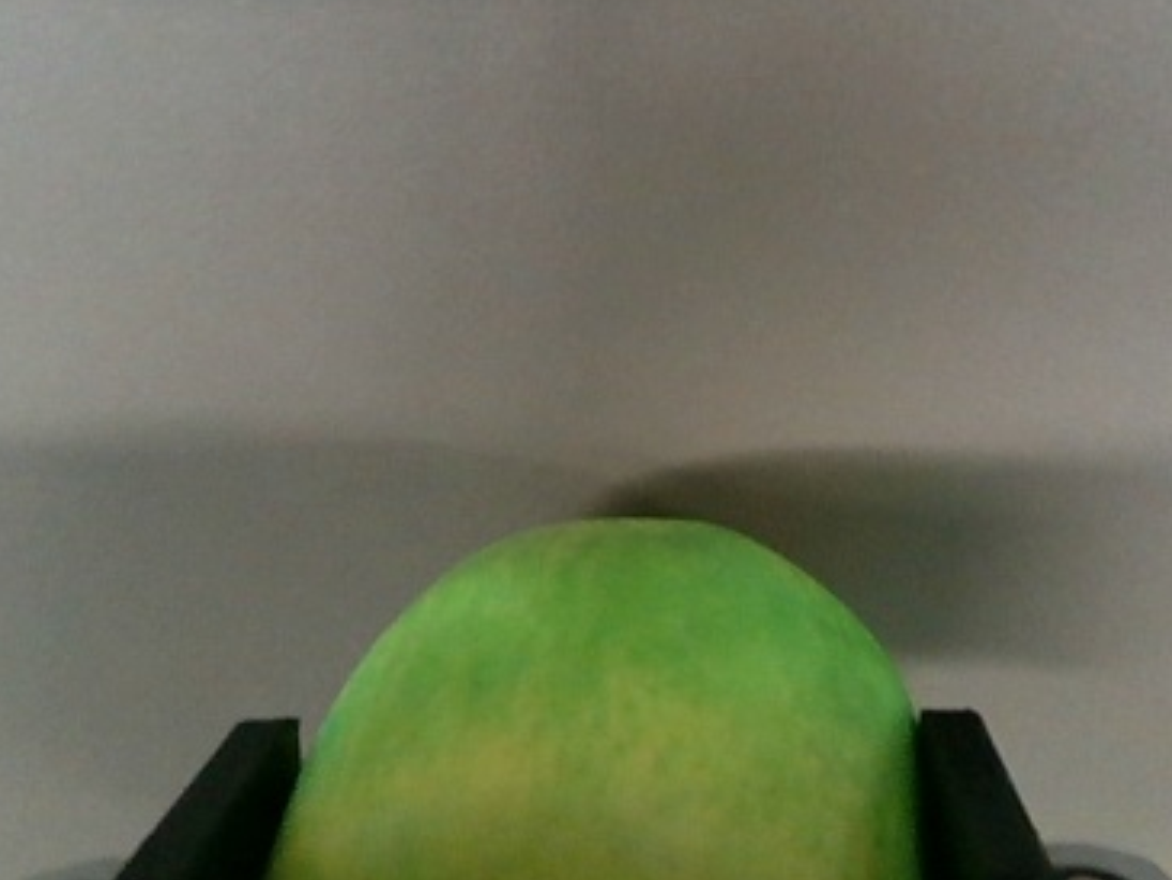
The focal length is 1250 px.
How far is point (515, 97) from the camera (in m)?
0.147
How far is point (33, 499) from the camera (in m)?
0.192
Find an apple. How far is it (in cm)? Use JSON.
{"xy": [602, 823], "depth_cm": 11.5}
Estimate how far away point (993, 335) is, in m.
0.153
